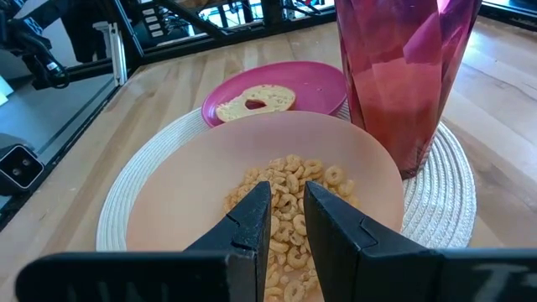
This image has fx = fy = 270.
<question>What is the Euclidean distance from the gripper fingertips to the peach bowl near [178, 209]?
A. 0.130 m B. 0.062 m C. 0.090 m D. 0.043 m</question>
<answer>A</answer>
